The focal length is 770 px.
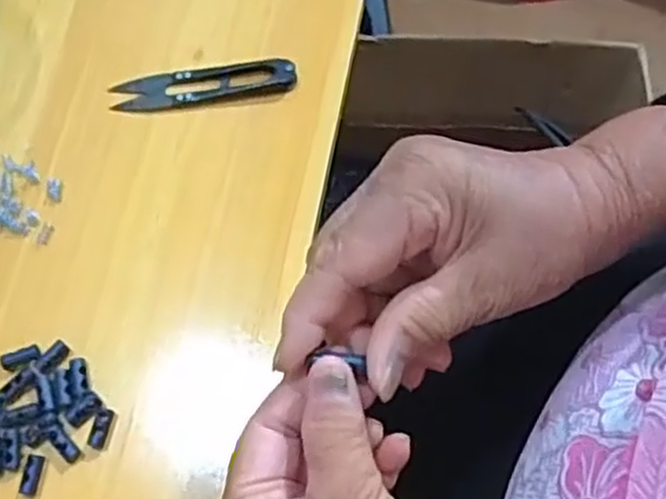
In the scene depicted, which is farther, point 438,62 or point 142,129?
point 438,62

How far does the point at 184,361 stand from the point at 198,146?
12.2 cm

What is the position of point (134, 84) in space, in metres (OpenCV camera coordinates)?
(-0.112, -0.093, 0.439)

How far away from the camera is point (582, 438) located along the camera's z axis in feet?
0.979

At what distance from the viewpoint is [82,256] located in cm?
39.8

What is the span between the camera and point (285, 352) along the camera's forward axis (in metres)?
0.275

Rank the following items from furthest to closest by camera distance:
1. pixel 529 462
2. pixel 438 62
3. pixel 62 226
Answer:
pixel 438 62 → pixel 62 226 → pixel 529 462

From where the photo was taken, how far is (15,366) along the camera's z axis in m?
0.367

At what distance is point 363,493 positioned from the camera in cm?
25.0

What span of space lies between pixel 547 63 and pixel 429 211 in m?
0.575

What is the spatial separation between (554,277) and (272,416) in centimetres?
11.5

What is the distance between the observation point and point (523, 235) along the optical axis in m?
0.272

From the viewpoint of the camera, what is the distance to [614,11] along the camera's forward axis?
1096 millimetres

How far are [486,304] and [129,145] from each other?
0.236 metres

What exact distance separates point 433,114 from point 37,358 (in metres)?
0.603

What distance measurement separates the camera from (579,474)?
0.289 m

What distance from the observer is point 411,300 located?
0.274 metres

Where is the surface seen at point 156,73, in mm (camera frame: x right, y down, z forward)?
(-100, -99, 440)

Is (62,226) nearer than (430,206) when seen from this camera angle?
No

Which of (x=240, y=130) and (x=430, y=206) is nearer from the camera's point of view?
(x=430, y=206)

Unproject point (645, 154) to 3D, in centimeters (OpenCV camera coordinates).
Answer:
(11.4, -3.4, 28.6)

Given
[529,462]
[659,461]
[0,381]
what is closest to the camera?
[659,461]

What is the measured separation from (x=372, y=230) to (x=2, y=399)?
0.211 m
